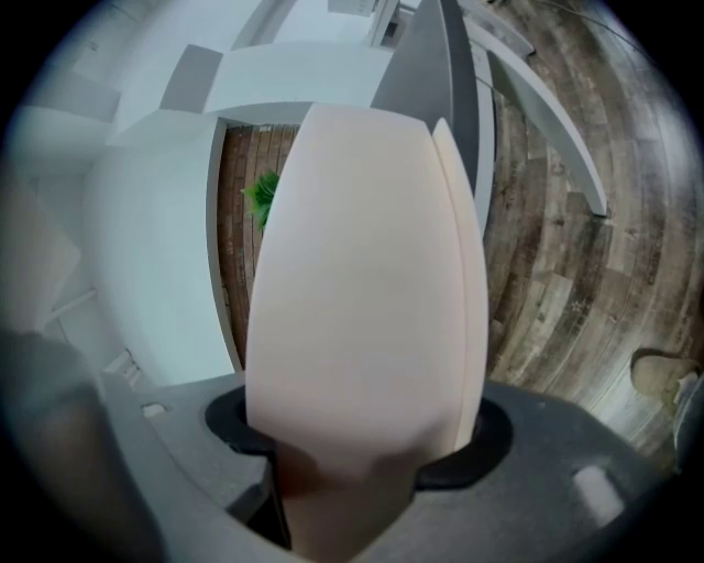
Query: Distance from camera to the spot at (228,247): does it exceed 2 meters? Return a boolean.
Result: false
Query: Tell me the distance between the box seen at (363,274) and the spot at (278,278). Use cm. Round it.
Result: 3 centimeters
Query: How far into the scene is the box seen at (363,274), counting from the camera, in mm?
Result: 62 millimeters
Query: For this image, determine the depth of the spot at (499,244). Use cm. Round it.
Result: 68 centimeters
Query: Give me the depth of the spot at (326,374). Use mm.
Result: 57 millimeters
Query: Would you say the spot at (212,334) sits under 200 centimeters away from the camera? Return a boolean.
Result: true
